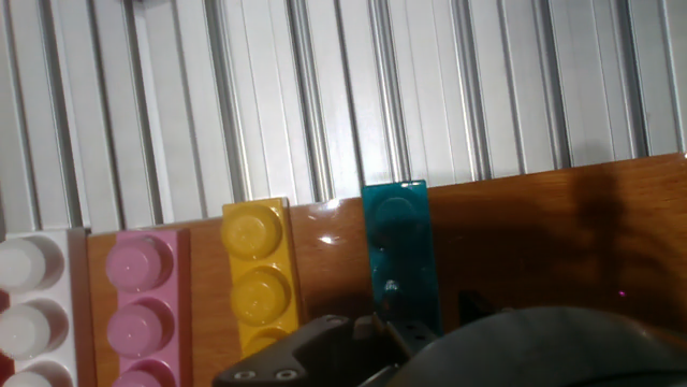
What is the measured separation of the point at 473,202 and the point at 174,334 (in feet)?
0.57

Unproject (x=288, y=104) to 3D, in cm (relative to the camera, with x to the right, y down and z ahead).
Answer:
(-3.5, -5.1, 27.2)

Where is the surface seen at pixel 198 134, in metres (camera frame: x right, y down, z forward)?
(-0.085, -0.034, 0.272)

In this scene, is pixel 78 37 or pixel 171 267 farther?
pixel 78 37

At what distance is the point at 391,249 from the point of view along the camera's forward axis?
0.23 metres

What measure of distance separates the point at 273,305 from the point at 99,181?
12.6 cm

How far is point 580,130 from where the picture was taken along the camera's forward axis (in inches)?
10.74

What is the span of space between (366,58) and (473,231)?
114 millimetres

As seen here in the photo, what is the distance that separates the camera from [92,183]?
0.894 ft

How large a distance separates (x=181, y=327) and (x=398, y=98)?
0.557ft

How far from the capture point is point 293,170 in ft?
0.89

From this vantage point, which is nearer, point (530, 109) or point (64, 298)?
point (64, 298)

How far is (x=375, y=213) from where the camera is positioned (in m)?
0.23

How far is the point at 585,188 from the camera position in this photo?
0.893 ft

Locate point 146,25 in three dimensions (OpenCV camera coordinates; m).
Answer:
(-0.113, -0.094, 0.271)

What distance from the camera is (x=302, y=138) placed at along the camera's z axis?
0.27 meters

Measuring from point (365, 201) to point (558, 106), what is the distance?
12.5 centimetres

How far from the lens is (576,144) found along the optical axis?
0.896ft

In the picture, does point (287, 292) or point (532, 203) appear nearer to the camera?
point (287, 292)

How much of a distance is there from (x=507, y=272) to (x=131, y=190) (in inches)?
8.46

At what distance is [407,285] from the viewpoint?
235 mm
